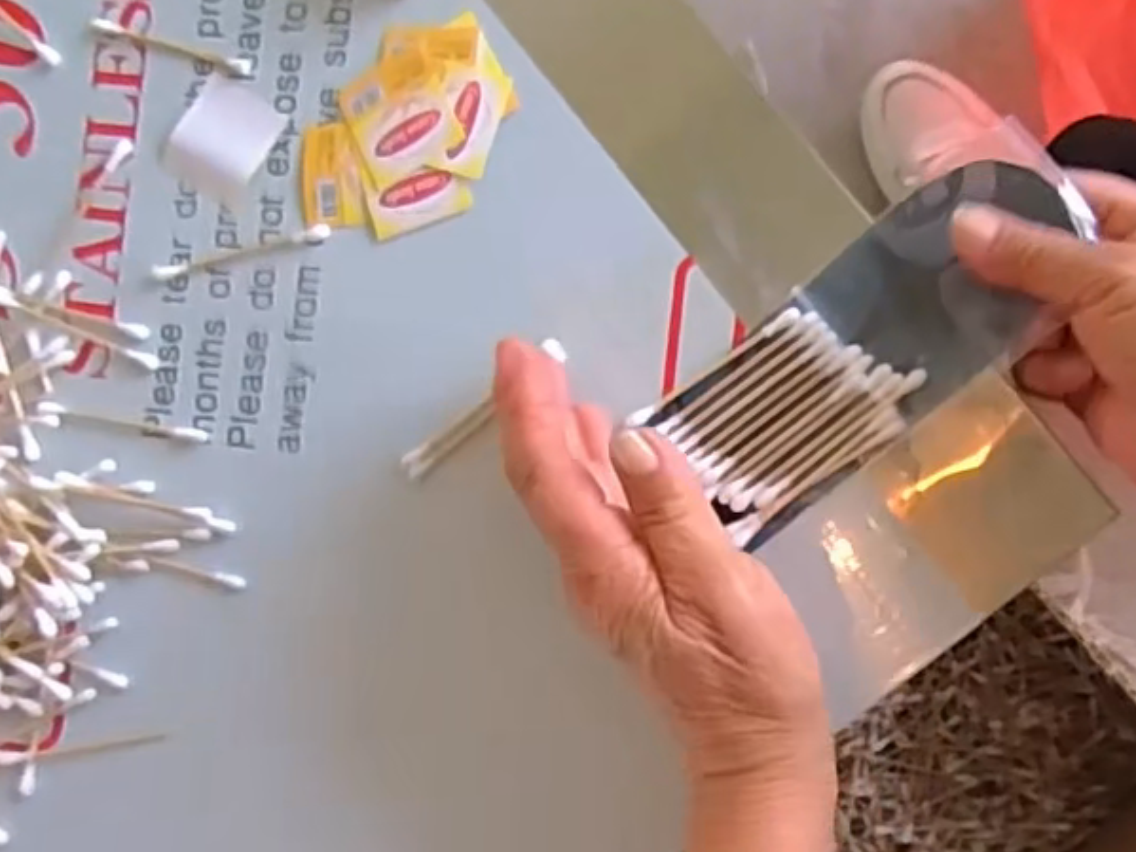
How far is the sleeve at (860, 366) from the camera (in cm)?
37.6
